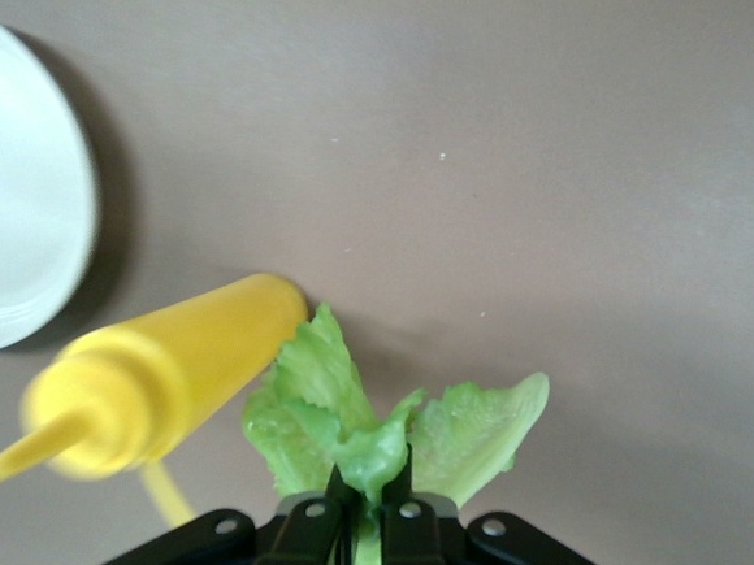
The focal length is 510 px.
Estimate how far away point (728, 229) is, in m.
0.254
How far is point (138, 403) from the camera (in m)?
0.148
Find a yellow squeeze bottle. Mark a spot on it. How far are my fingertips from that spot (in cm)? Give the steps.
Where the fingertips would meet: at (378, 474), depth ≈ 16.4 cm
Yellow squeeze bottle: at (129, 387), depth ≈ 14.8 cm
Ahead = object depth - fingertip depth = 14.8 - 16.4 = -1.6 cm
Right of the fingertips ≈ -7.3 cm
Down from the fingertips ≈ -3.1 cm
Distance = √(ahead² + right² + down²) = √((-1.6)² + (-7.3)² + (-3.1)²) = 8.1 cm
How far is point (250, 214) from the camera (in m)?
0.278
